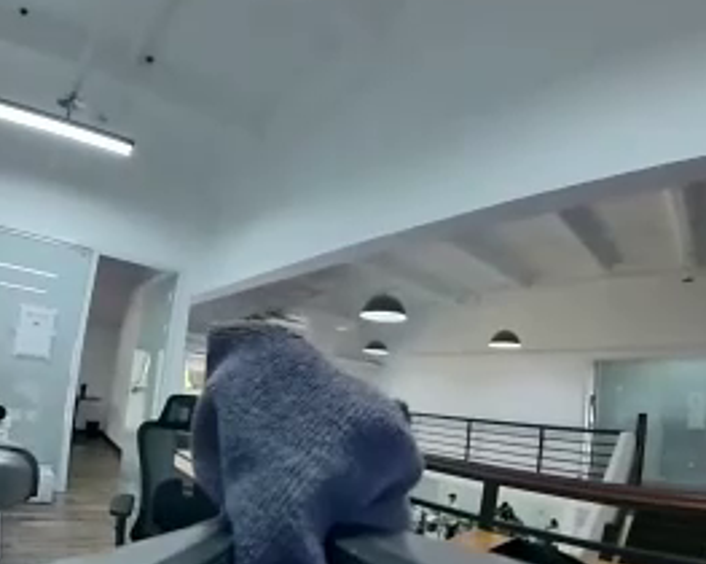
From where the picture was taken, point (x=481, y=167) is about 193 centimeters away.
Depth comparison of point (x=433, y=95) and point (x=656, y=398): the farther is point (x=656, y=398).
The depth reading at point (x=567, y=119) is 166 centimeters.
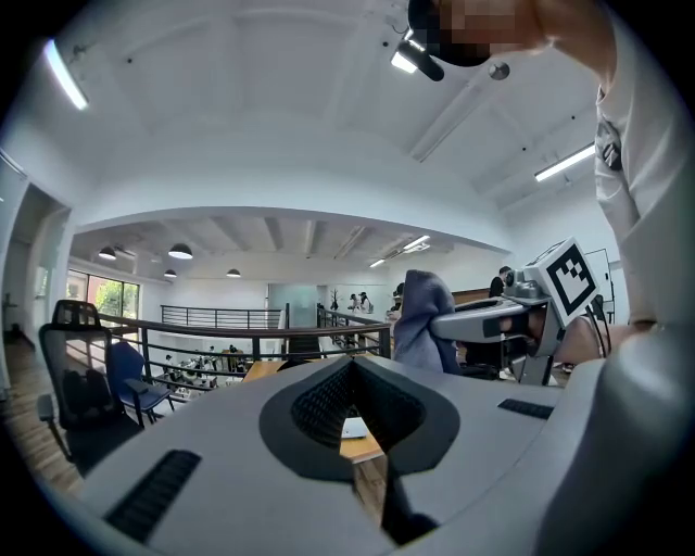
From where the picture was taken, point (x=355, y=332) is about 151 centimeters away.
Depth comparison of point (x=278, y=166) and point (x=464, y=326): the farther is point (x=278, y=166).
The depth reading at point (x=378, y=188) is 186 centimeters.
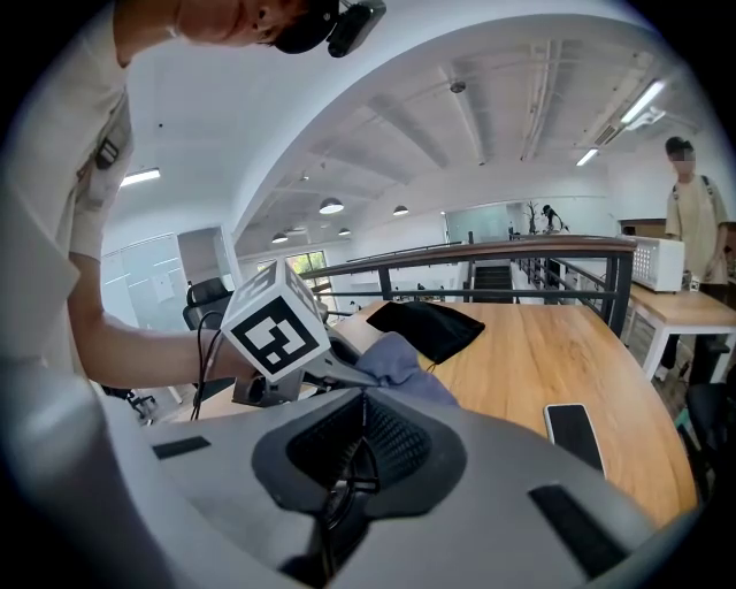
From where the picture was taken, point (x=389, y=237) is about 604 centimeters away.
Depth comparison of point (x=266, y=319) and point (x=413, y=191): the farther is point (x=413, y=191).
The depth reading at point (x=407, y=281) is 557 centimeters.
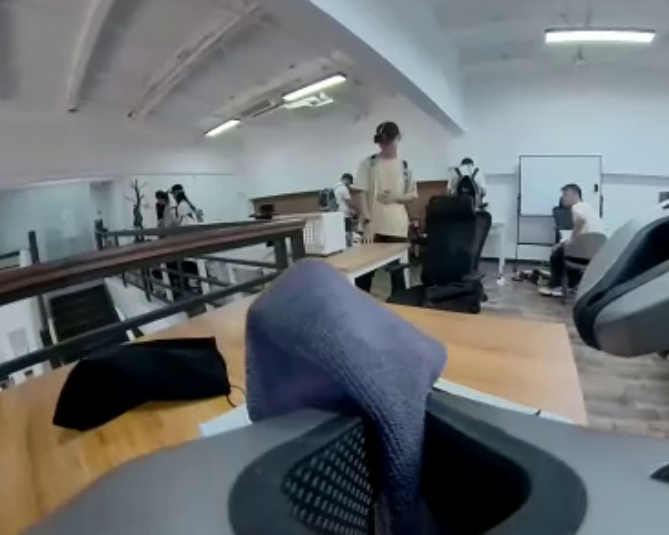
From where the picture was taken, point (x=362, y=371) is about 9 centimeters away.
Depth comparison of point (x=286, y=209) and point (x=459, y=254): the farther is point (x=286, y=209).
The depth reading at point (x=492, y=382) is 40 centimeters.
